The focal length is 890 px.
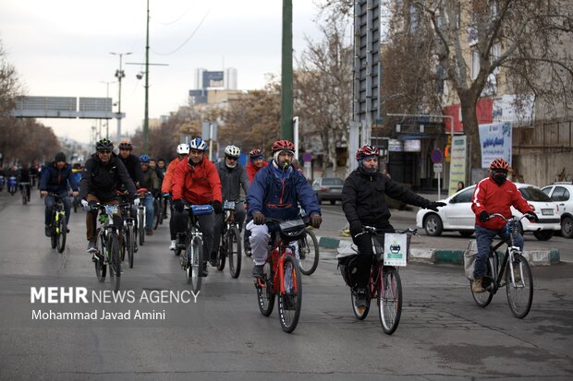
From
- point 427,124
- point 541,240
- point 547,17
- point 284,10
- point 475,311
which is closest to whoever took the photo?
point 475,311

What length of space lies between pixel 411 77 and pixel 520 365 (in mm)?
27358

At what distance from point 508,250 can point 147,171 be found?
12011 mm

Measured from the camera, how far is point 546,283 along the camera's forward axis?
13.4 metres

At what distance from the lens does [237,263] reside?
42.0 feet

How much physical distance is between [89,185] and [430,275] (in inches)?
223

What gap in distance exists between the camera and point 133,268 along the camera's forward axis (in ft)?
44.2

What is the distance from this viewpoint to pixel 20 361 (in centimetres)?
683

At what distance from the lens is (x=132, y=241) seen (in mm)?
13453

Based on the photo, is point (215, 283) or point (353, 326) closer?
point (353, 326)

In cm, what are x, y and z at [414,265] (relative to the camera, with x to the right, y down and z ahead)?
(231, 135, 1611)

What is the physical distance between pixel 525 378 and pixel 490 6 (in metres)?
25.9

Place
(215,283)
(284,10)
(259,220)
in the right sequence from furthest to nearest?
(284,10) > (215,283) > (259,220)

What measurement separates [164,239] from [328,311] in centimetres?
1028

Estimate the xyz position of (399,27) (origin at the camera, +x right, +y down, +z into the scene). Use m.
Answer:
(4.18, -6.03, 32.88)

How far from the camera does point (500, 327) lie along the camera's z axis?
9125mm

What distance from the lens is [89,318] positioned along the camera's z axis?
8.85m

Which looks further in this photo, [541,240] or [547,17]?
[547,17]

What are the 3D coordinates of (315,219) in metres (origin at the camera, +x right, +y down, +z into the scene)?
(0.29, 0.28, 8.82)

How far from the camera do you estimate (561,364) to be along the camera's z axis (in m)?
7.24

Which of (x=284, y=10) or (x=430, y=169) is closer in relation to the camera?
(x=284, y=10)

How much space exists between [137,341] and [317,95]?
50471 millimetres

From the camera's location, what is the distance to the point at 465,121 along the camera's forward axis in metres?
34.6
